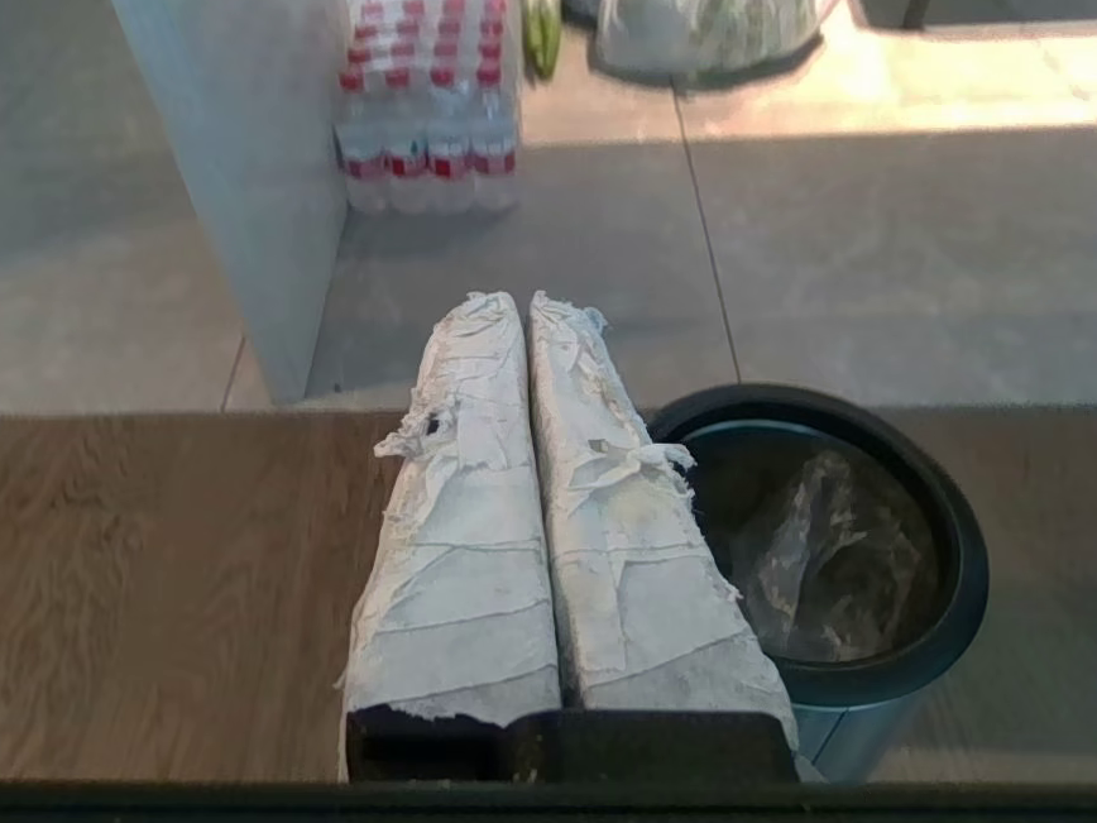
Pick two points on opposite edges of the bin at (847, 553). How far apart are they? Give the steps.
Physical size ≈ 20.7 cm
Endpoints: (771, 383), (914, 701)
Size in the image = √((914 - 771)² + (701 - 383)²) = 349 px
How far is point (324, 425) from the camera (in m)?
0.97
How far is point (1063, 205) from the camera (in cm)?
113.6
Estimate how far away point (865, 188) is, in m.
1.19
